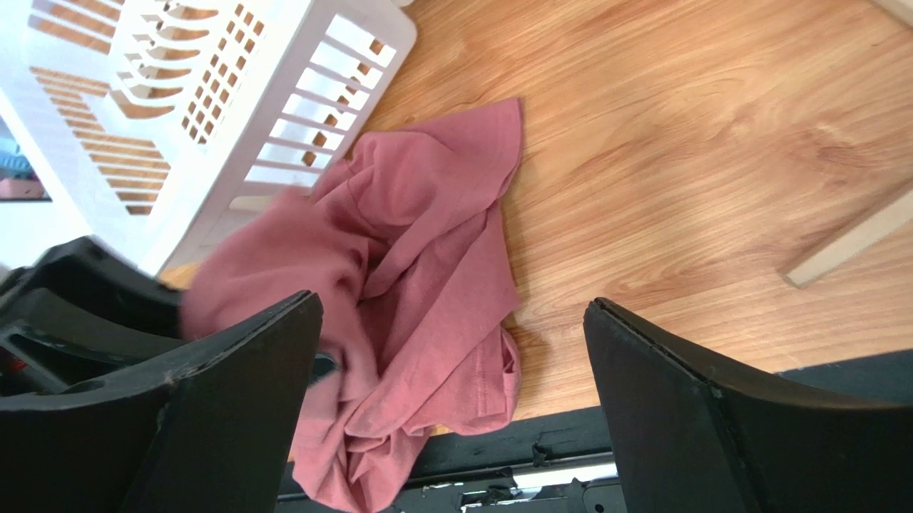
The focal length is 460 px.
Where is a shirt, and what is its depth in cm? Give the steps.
Pixel: (429, 256)
Endpoints: (322, 177), (497, 429)
Apparent size = √((497 − 322)² + (429 − 177)²) = 307 px
Actual size ≈ 24.8 cm
Depth = focal length × actual size / apparent size = 460 × 24.8 / 307 = 37.2 cm
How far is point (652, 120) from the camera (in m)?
0.304
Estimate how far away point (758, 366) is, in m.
0.279
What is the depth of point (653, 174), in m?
0.304
